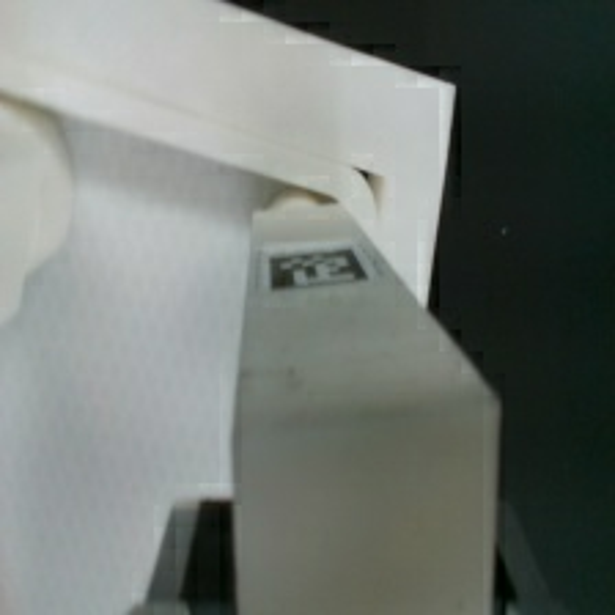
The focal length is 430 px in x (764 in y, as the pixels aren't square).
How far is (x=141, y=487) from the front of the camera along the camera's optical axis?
0.183 m

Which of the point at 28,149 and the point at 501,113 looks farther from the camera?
the point at 501,113

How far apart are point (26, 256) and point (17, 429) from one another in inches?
2.30

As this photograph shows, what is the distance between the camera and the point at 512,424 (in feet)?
0.640

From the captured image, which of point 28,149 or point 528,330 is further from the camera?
point 528,330

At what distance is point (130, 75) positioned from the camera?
0.448 feet

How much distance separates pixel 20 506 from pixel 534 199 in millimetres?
226

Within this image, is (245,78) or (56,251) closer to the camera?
(245,78)

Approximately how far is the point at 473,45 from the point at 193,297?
12.4 centimetres

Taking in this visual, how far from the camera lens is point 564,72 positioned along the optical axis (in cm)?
17.5

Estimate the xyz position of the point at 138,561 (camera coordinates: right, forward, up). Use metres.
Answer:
(-0.075, 0.188, -0.063)

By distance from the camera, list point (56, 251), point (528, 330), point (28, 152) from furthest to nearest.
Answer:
point (528, 330) → point (56, 251) → point (28, 152)

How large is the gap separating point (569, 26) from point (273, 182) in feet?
0.403

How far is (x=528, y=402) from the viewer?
19.4 cm

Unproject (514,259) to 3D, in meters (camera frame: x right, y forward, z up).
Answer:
(0.086, 0.185, 0.010)

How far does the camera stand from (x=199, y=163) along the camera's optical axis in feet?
0.548

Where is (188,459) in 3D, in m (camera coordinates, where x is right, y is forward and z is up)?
(-0.052, 0.183, -0.037)

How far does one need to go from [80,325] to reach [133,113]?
0.203ft

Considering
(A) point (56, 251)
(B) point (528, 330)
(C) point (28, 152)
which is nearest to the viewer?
(C) point (28, 152)

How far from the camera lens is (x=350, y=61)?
0.141m

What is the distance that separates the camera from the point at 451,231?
0.181m

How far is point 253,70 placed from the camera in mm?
139

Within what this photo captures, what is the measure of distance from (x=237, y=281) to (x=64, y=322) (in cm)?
6.8
